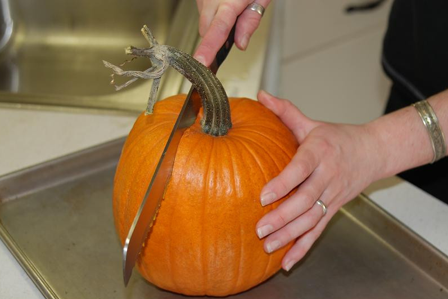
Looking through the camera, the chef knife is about 91.3 centimeters away.
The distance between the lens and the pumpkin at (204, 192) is 93.4 centimeters.
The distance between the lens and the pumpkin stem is 93.8 centimeters.
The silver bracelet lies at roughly 102.7 centimeters from the camera.
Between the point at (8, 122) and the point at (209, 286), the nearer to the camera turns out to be the point at (209, 286).
